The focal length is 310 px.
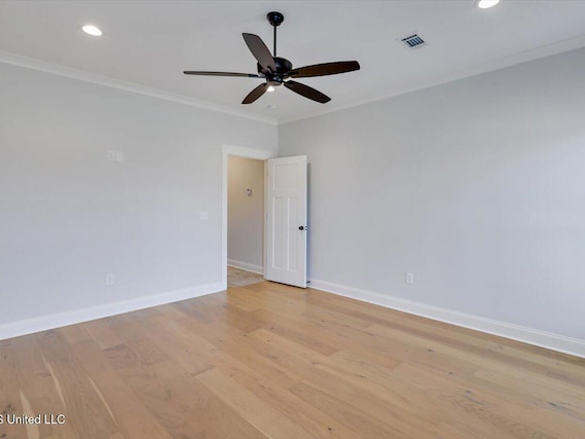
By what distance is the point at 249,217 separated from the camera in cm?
614

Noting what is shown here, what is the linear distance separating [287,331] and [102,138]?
9.95ft

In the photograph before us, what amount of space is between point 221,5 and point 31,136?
245cm

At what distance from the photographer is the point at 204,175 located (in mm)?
4555

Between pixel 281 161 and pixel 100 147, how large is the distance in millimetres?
2500

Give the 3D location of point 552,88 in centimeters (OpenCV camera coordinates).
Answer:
(242, -121, 279)

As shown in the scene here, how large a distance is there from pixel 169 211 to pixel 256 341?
7.19 ft

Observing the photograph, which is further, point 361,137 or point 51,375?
point 361,137

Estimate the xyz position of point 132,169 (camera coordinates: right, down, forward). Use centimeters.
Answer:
(-196, -62, 391)

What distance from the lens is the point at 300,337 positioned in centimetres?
311

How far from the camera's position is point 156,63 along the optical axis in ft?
10.7

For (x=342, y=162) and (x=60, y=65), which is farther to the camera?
(x=342, y=162)

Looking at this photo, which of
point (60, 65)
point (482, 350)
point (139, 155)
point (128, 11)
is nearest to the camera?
point (128, 11)

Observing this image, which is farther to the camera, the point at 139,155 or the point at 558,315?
the point at 139,155

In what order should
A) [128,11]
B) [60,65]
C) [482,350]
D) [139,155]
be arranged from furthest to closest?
[139,155] > [60,65] > [482,350] > [128,11]

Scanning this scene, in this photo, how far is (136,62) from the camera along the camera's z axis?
3245mm

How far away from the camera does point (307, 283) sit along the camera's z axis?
5001mm

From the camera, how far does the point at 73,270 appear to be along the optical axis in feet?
11.6

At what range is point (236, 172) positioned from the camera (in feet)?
21.0

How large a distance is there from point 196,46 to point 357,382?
3171mm

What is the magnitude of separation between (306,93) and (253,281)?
3514mm

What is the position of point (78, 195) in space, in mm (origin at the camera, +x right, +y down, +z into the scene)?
(-2356, -261, 3548)

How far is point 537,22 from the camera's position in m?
2.38
